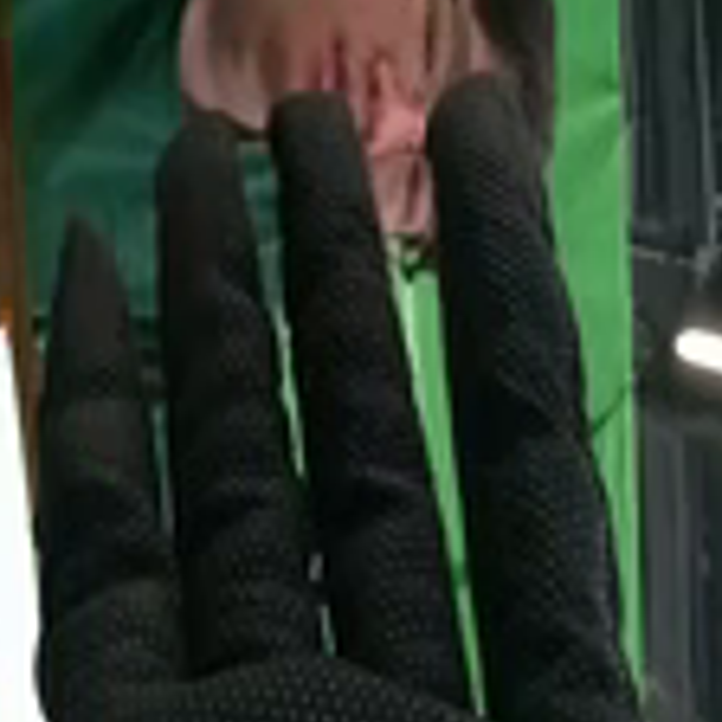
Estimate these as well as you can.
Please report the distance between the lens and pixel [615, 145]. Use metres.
~1.681 metres
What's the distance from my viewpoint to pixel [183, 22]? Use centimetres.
~58.0 centimetres
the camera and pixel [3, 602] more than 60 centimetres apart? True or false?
false
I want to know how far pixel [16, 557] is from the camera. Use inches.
~16.7 inches
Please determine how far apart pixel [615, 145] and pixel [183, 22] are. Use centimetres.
~132.3 centimetres
